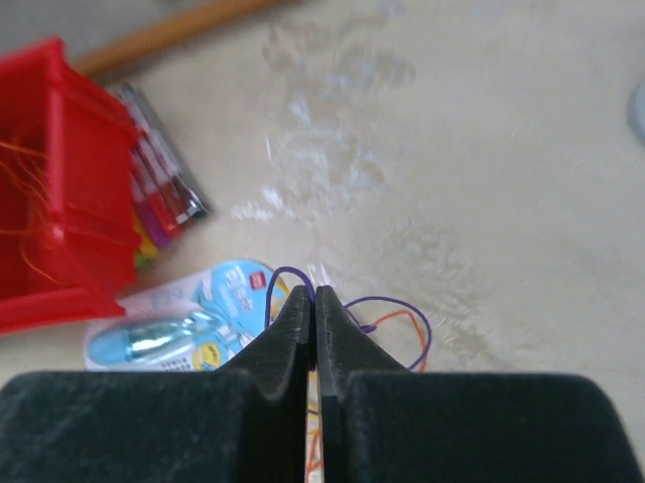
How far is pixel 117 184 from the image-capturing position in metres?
0.314

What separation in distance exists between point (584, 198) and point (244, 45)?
278 mm

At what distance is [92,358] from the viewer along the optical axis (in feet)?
1.024

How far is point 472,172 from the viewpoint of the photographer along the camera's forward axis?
298 millimetres

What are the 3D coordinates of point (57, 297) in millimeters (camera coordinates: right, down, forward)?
(-173, 36, 281)

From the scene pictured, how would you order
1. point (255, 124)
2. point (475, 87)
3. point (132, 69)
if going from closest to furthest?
point (475, 87) → point (255, 124) → point (132, 69)

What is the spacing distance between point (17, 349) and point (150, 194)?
0.172 m

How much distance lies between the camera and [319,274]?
0.308 m

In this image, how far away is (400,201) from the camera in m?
0.305

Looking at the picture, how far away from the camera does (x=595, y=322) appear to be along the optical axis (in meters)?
0.264

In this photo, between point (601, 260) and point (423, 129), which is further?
point (423, 129)

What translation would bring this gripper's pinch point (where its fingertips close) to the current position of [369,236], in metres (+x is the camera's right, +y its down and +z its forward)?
(0.036, -0.021, 0.156)

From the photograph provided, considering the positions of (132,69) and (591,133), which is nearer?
(591,133)

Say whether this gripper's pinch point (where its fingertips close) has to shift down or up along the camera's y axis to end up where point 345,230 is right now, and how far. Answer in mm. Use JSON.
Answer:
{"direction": "up", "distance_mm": 25}

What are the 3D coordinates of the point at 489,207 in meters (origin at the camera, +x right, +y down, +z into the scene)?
(0.110, -0.022, 0.291)

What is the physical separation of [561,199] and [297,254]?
17.8 centimetres

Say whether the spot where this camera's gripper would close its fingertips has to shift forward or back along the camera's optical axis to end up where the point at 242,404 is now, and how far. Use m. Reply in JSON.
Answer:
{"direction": "back", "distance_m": 0.115}

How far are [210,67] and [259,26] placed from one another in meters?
0.053

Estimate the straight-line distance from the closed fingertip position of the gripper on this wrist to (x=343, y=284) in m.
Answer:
0.155

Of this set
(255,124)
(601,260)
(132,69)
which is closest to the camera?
(601,260)

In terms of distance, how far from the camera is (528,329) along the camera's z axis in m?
0.271

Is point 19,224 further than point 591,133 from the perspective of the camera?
Yes

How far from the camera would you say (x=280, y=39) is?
353 mm

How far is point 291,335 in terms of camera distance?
0.316ft

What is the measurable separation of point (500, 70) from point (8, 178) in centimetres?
38.4

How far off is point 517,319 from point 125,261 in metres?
0.264

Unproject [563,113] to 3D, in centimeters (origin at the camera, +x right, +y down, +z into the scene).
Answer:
(16.1, -8.5, 29.2)
